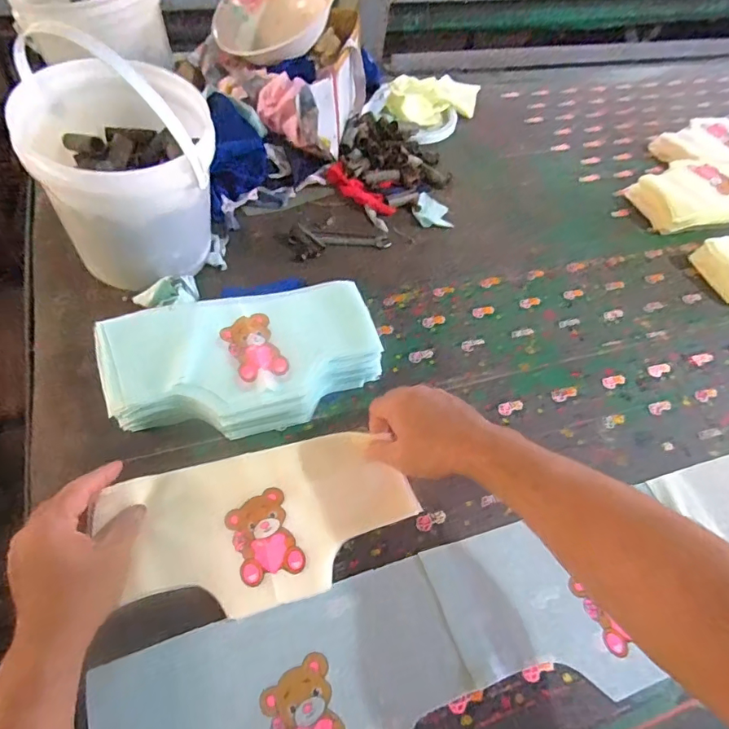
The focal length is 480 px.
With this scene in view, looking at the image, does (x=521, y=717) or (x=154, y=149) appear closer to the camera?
(x=521, y=717)

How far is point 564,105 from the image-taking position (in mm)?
1091

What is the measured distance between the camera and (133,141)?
59.1 centimetres

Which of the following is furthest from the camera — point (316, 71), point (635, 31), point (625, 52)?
point (635, 31)

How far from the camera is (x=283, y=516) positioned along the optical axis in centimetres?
45.8

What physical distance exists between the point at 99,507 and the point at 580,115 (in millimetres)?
1161

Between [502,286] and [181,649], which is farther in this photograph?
[502,286]

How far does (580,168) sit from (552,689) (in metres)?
0.910

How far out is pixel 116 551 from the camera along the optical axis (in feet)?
1.312

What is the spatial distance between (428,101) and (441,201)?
0.897 ft

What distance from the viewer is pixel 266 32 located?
817 millimetres

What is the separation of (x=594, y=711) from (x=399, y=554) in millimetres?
209

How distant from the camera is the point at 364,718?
37.4 cm

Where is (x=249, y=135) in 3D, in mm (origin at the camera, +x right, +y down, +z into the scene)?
(-175, -340, 739)

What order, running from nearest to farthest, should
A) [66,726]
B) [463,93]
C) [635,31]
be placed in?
1. [66,726]
2. [463,93]
3. [635,31]

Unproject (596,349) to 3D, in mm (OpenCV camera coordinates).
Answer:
(320, -18, 681)

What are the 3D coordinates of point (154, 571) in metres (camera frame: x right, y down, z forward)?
(-0.187, 0.184, 0.403)

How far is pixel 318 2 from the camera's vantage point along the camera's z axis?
0.788 meters

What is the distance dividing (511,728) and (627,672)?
122 millimetres

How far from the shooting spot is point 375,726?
0.372 meters

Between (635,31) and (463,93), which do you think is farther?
(635,31)

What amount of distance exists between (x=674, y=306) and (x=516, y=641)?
0.565 m

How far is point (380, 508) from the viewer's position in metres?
0.472
